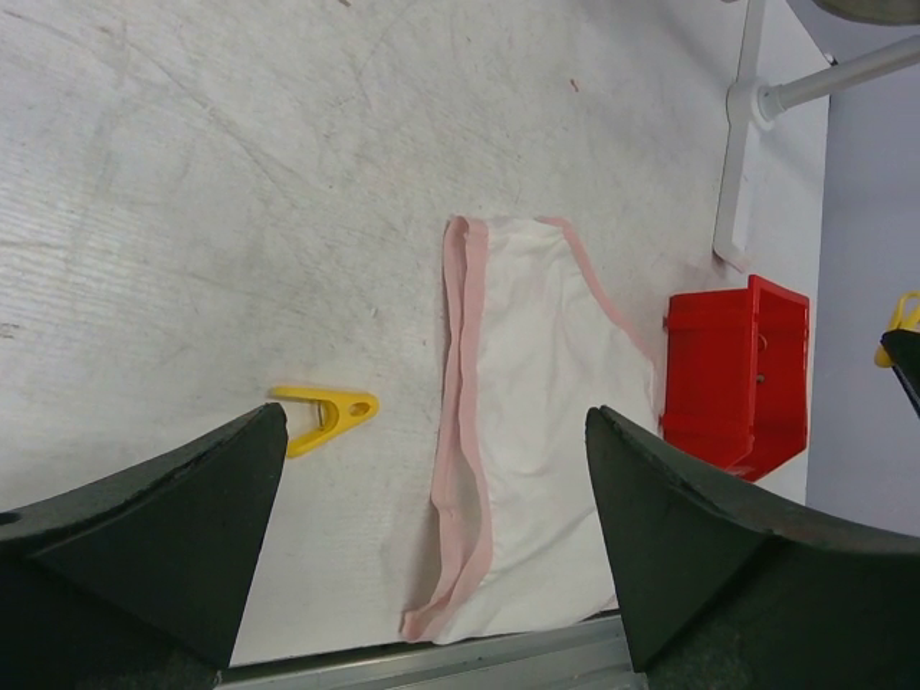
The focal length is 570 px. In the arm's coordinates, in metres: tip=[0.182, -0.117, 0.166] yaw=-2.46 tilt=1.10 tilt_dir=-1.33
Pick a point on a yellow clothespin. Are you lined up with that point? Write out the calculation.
Yellow clothespin: pixel (342, 410)
Going straight down, the gripper lands at: (241, 399)
Gap right in the picture ~ 0.047 m
Gap up in the picture ~ -0.006 m
Picture right, in the arm's axes = (cos(yaw), sin(yaw)) = (cos(-2.46), sin(-2.46)) = (-0.777, -0.630)
Picture up, in the arm's axes = (-sin(yaw), cos(yaw)) = (0.630, -0.777)
Move = gap right * picture right + gap up * picture up = 0.047 * (-0.777, -0.630) + (-0.006) * (0.630, -0.777) = (-0.040, -0.025) m
Goal = tip + move = (0.182, -0.117) + (-0.040, -0.025) = (0.142, -0.142) m
Distance to move = sqrt((-0.040)**2 + (-0.025)**2) = 0.047 m
Lined up (within 0.02 m)? 0.047 >= 0.02, so no
